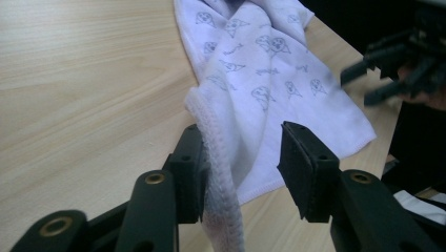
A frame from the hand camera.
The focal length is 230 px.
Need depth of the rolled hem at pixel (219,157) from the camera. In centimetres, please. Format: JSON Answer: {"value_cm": 8.7}
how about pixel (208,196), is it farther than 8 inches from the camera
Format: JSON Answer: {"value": false}
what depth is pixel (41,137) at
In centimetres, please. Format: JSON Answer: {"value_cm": 14.7}
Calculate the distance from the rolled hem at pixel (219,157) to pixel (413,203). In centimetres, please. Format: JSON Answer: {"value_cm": 39.4}
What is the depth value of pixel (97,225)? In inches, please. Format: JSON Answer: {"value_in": 2.4}
